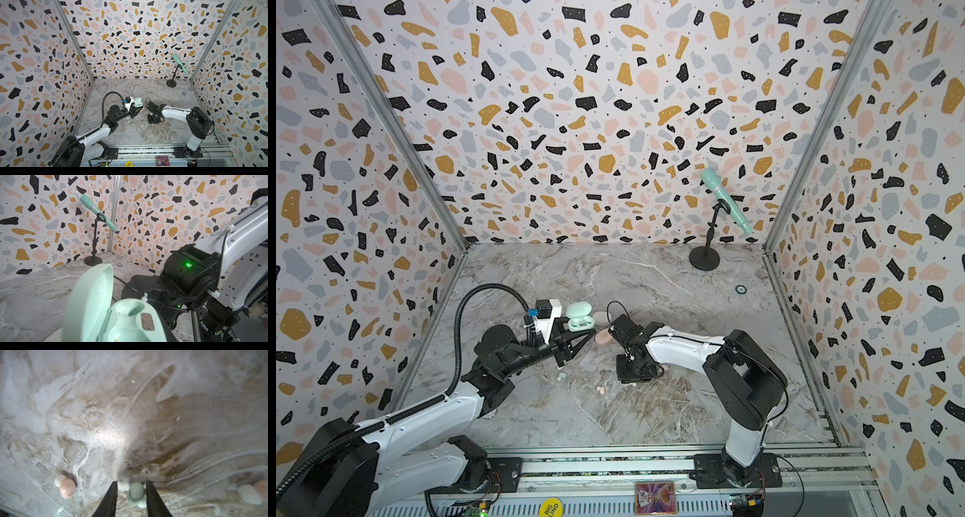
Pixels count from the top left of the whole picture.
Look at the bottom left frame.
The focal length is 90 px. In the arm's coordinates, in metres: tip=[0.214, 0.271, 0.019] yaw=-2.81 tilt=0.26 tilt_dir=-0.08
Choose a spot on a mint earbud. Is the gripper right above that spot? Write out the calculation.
Mint earbud: at (136, 492)
Where the gripper would land: (131, 483)
Gap right in the picture ≈ 0.005 m
Gap up in the picture ≈ -0.006 m
Picture right, in the arm's axes = (cos(yaw), sin(yaw)) = (cos(-2.81), sin(-2.81)) = (-0.946, -0.326)
Picture up, in the arm's axes = (-sin(yaw), cos(yaw)) = (0.326, -0.946)
Move = gap right × picture right + gap up × picture up = 0.005 × (-0.946, -0.326) + (-0.006) × (0.326, -0.946) = (-0.007, 0.004) m
Goal = tip + move = (0.214, 0.271) + (-0.007, 0.004) = (0.207, 0.275) m
Length of the move = √((-0.007)² + 0.004²) = 0.008 m
Lined up (within 0.02 m)? 0.008 < 0.02, so yes
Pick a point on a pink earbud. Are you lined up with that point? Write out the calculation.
Pink earbud: at (67, 488)
Where the gripper would land: (131, 483)
Gap right in the picture ≈ -0.074 m
Gap up in the picture ≈ -0.014 m
Picture right, in the arm's axes = (cos(yaw), sin(yaw)) = (cos(-2.81), sin(-2.81)) = (-0.946, -0.326)
Picture up, in the arm's axes = (-sin(yaw), cos(yaw)) = (0.326, -0.946)
Move = gap right × picture right + gap up × picture up = -0.074 × (-0.946, -0.326) + (-0.014) × (0.326, -0.946) = (0.065, 0.037) m
Goal = tip + move = (0.214, 0.271) + (0.065, 0.037) = (0.279, 0.308) m
Length of the move = √(0.065² + 0.037²) = 0.075 m
Lined up (within 0.02 m)? 0.075 ≥ 0.02, so no
